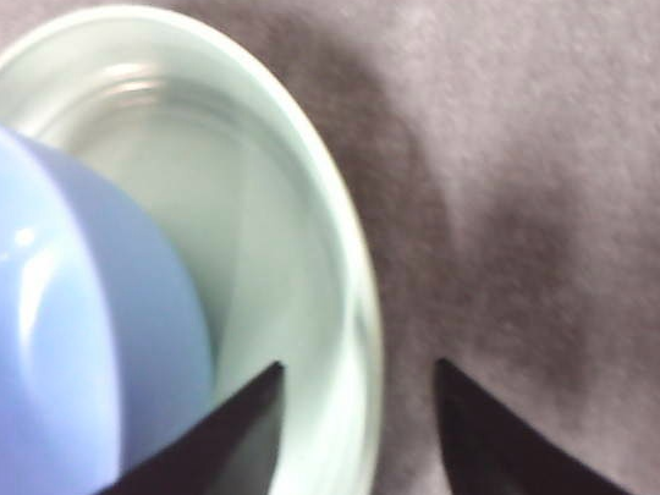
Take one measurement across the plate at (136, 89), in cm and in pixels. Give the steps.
Actual size ≈ 15.4 cm
Opposite edges: (69, 15), (374, 461)
Size in the image = √((374 − 69)² + (461 − 15)²) = 540 px
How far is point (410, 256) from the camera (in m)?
0.140
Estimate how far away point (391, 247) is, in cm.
14.3
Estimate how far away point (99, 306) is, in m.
0.112
